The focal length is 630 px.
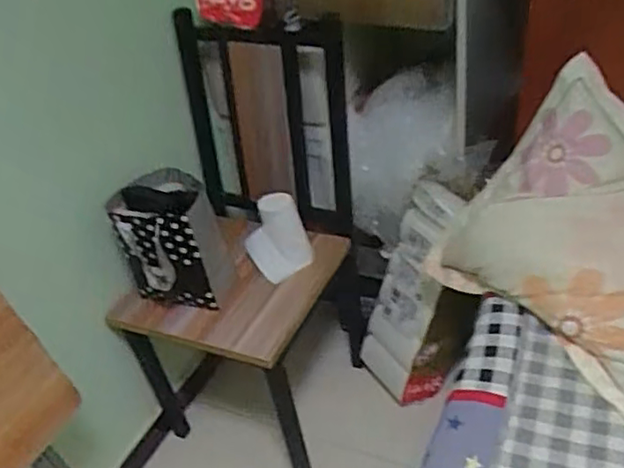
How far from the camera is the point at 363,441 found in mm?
1618

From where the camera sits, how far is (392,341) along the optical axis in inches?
62.42

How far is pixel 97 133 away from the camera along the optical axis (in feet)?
4.780

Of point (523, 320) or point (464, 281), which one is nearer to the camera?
point (523, 320)

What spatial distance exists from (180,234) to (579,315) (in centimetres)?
71.7

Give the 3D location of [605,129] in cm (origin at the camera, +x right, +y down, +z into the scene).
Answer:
(50.2, -18.0, 106.3)

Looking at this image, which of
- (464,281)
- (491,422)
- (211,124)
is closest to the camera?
(491,422)

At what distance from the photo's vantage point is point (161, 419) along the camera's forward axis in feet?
5.281

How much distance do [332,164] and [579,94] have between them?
64.3 cm

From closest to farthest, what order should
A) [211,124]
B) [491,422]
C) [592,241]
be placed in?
[491,422]
[592,241]
[211,124]

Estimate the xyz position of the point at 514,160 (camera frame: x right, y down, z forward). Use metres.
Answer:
(0.374, -0.135, 1.157)

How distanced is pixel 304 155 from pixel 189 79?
0.322 metres

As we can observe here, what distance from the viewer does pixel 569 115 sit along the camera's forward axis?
1059 millimetres

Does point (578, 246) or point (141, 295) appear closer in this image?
point (578, 246)

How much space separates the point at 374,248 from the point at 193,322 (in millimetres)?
512

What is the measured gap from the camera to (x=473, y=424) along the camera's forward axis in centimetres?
90.9

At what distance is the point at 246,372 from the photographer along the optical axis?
1.556 meters

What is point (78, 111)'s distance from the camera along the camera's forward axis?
4.734 ft

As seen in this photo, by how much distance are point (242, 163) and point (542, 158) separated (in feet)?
2.455

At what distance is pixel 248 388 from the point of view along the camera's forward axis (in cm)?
157.2

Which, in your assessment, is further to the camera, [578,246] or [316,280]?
[316,280]

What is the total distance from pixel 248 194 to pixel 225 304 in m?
0.311

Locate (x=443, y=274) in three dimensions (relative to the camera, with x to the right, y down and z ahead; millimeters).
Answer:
(266, 82, 1265)
